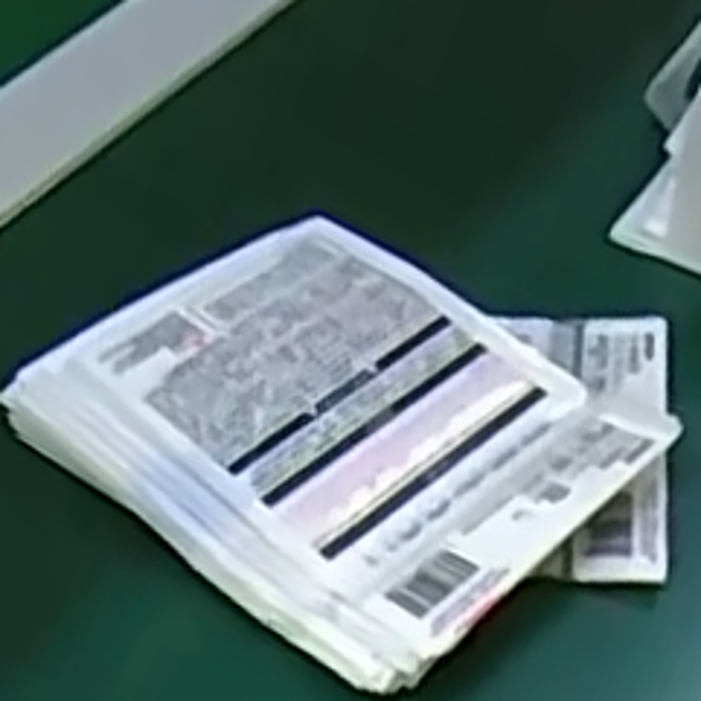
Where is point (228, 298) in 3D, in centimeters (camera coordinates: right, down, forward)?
(-3.6, -1.5, 48.8)

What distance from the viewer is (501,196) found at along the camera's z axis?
846mm

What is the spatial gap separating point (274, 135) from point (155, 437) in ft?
1.354

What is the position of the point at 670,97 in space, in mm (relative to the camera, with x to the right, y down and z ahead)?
(109, -86, 571)

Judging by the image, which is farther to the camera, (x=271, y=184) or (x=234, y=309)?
(x=271, y=184)

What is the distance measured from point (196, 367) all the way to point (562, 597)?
118mm

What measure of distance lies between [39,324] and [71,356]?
0.279m

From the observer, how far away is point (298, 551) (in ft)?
1.405

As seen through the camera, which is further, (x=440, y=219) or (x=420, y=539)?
(x=440, y=219)

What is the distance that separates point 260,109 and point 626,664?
470 millimetres

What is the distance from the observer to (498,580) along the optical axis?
416 millimetres

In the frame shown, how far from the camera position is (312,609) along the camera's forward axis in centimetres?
42.0

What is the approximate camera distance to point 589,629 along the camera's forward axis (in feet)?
1.432

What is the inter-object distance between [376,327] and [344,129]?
373 mm

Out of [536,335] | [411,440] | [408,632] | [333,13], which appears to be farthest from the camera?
[333,13]

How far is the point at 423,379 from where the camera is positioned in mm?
466

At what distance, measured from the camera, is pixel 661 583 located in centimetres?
43.9

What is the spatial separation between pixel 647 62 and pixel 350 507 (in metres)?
0.430

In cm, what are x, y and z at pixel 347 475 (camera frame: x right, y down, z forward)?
(-0.1, 3.3, 44.2)

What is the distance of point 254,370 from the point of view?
466 millimetres

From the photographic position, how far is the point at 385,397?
1.515 ft

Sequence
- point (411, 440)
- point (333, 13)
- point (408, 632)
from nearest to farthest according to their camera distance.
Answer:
point (408, 632) < point (411, 440) < point (333, 13)

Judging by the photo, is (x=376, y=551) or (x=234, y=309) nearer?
(x=376, y=551)
